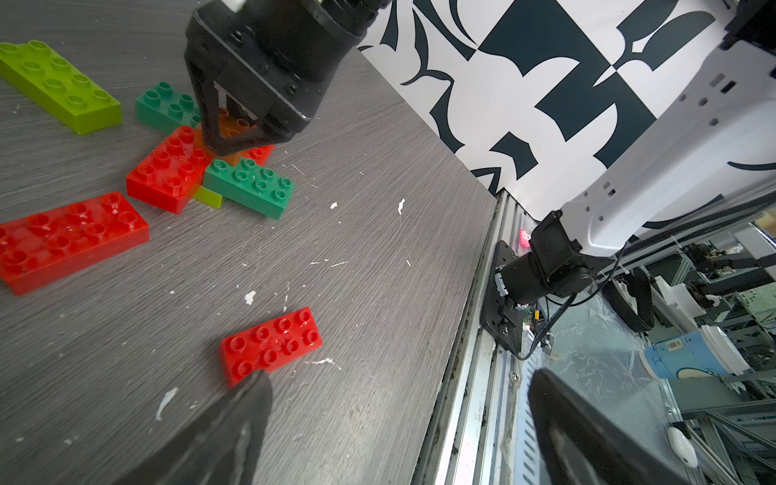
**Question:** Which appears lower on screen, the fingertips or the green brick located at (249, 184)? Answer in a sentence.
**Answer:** In the picture, the fingertips appear lower than the green brick located at (249, 184).

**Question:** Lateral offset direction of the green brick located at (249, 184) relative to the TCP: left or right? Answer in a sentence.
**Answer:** Compared with the jaws, the green brick located at (249, 184) is off to the left.

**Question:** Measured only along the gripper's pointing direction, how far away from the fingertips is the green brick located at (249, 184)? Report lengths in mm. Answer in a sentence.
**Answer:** For the fingertips to be even with the green brick located at (249, 184), the arm must advance 162mm.

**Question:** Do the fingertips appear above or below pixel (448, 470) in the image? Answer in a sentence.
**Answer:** The fingertips appear above pixel (448, 470) in the image.

